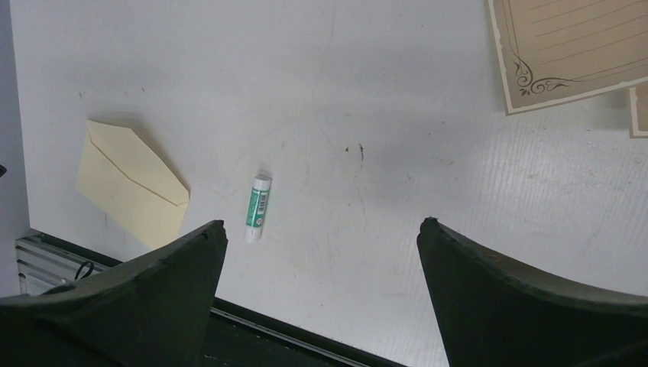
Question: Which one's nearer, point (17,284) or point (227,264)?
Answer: Point (227,264), I think.

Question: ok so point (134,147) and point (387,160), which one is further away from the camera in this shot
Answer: Probably point (134,147).

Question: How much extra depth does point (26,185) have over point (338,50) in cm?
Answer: Looks like 27.7 cm.

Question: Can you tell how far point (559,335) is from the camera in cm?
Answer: About 6.0 cm.

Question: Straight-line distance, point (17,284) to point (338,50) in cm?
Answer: Looks like 78.8 cm.

